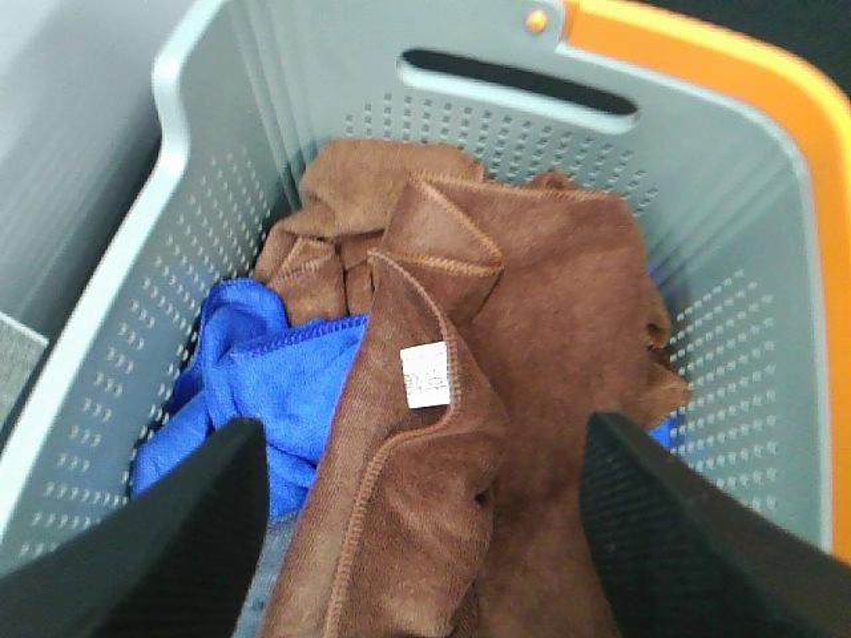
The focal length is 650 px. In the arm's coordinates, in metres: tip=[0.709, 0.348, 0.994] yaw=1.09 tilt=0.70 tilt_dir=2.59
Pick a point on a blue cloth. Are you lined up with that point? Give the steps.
Blue cloth: pixel (253, 372)
Going straight down, the gripper lands at: (390, 495)
Offset right in the image ≈ -0.064 m
Offset up in the image ≈ 0.053 m
Image right, in the arm's axes = (cos(yaw), sin(yaw)) = (cos(1.09), sin(1.09)) = (0.462, 0.887)
Image up, in the arm's axes = (-sin(yaw), cos(yaw)) = (-0.887, 0.462)
Move = offset right × image right + offset up × image up = -0.064 × (0.462, 0.887) + 0.053 × (-0.887, 0.462) = (-0.077, -0.032) m
New position = tip + move = (0.709, 0.348) + (-0.077, -0.032) = (0.632, 0.316) m
Length of the move = √((-0.077)² + (-0.032)²) = 0.083 m
Lined up (within 0.02 m)? 0.083 ≥ 0.02, so no
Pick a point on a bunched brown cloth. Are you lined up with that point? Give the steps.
Bunched brown cloth: pixel (339, 221)
Going straight down, the gripper lands at: (390, 495)
Offset right in the image ≈ -0.029 m
Offset up in the image ≈ 0.138 m
Image right, in the arm's axes = (cos(yaw), sin(yaw)) = (cos(1.09), sin(1.09)) = (0.462, 0.887)
Image up, in the arm's axes = (-sin(yaw), cos(yaw)) = (-0.887, 0.462)
Move = offset right × image right + offset up × image up = -0.029 × (0.462, 0.887) + 0.138 × (-0.887, 0.462) = (-0.136, 0.038) m
New position = tip + move = (0.709, 0.348) + (-0.136, 0.038) = (0.573, 0.386) m
Length of the move = √((-0.136)² + 0.038²) = 0.141 m
Lined up (within 0.02 m)? 0.141 ≥ 0.02, so no
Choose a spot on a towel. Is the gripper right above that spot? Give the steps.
Towel: pixel (532, 319)
Going straight down, the gripper lands at: (390, 495)
Offset right in the image ≈ 0.071 m
Offset up in the image ≈ 0.087 m
Image right, in the arm's axes = (cos(yaw), sin(yaw)) = (cos(1.09), sin(1.09)) = (0.462, 0.887)
Image up, in the arm's axes = (-sin(yaw), cos(yaw)) = (-0.887, 0.462)
Move = offset right × image right + offset up × image up = 0.071 × (0.462, 0.887) + 0.087 × (-0.887, 0.462) = (-0.044, 0.103) m
New position = tip + move = (0.709, 0.348) + (-0.044, 0.103) = (0.665, 0.451) m
Length of the move = √((-0.044)² + 0.103²) = 0.112 m
Lined up (within 0.02 m)? 0.112 ≥ 0.02, so no
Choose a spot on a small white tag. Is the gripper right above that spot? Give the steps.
Small white tag: pixel (426, 375)
Going straight down, the gripper lands at: (390, 495)
Offset right in the image ≈ 0.013 m
Offset up in the image ≈ 0.048 m
Image right, in the arm's axes = (cos(yaw), sin(yaw)) = (cos(1.09), sin(1.09)) = (0.462, 0.887)
Image up, in the arm's axes = (-sin(yaw), cos(yaw)) = (-0.887, 0.462)
Move = offset right × image right + offset up × image up = 0.013 × (0.462, 0.887) + 0.048 × (-0.887, 0.462) = (-0.037, 0.034) m
New position = tip + move = (0.709, 0.348) + (-0.037, 0.034) = (0.672, 0.382) m
Length of the move = √((-0.037)² + 0.034²) = 0.050 m
Lined up (within 0.02 m)? 0.050 ≥ 0.02, so no
